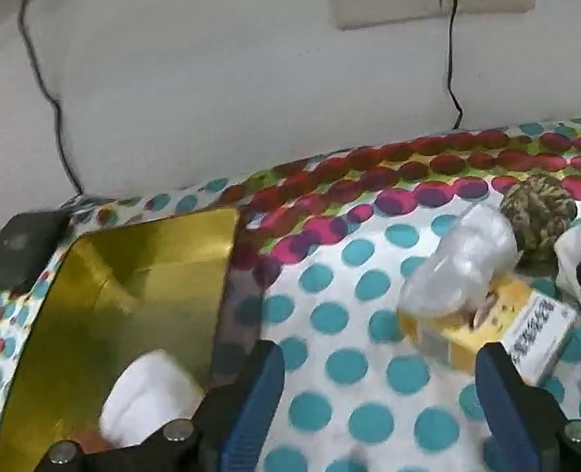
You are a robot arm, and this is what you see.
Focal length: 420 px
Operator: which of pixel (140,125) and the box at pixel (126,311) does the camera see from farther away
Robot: Pixel (140,125)
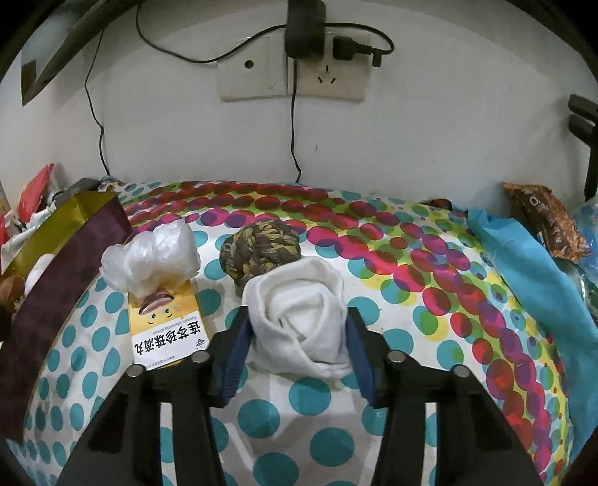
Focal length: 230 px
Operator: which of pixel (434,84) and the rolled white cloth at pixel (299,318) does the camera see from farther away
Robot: Pixel (434,84)
